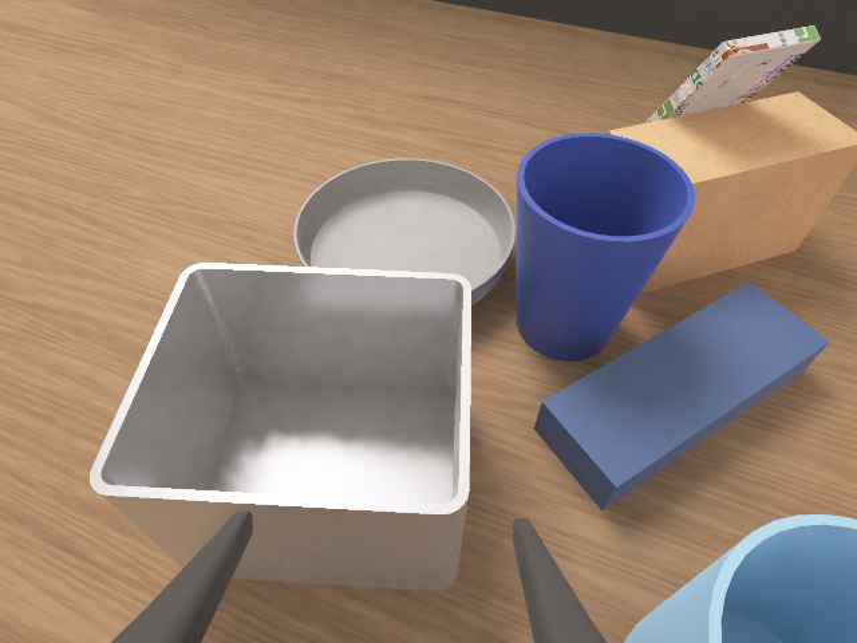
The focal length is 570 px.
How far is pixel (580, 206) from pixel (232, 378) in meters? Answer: 0.201
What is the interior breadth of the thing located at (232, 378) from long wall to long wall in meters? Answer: 0.094
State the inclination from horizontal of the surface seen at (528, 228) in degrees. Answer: 83
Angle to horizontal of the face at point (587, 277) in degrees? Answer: 83
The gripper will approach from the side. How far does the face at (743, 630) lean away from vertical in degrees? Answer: 90
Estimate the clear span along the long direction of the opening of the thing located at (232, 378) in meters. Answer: 0.113
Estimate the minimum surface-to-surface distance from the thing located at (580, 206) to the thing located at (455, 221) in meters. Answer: 0.010
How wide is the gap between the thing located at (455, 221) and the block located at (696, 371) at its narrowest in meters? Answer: 0.073
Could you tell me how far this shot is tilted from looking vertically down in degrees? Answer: 39
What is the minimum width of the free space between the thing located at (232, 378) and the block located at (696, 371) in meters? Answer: 0.037
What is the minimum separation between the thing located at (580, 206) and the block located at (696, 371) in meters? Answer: 0.015
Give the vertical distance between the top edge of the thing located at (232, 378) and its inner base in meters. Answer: 0.082
